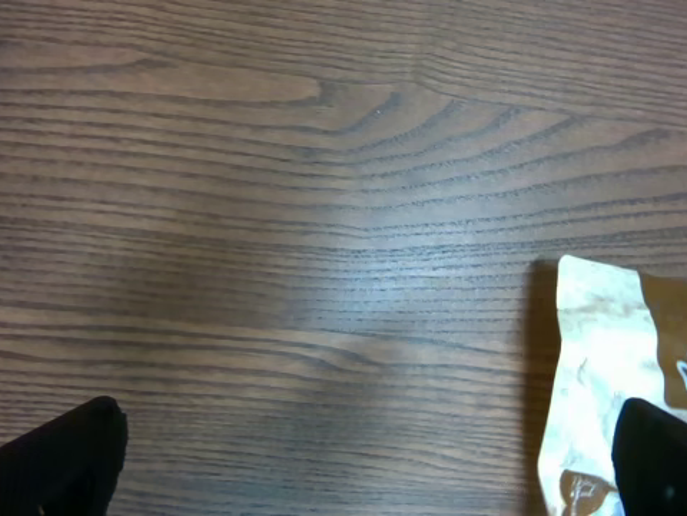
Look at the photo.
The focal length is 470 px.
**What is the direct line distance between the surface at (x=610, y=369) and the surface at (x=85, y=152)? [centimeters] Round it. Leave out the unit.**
27

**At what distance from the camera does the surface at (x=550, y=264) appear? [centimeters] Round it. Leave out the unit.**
23

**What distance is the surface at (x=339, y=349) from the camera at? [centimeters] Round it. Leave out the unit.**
22

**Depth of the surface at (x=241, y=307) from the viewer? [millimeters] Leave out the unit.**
223

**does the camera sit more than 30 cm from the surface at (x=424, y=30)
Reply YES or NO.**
NO

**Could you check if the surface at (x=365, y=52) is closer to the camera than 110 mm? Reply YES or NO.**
NO

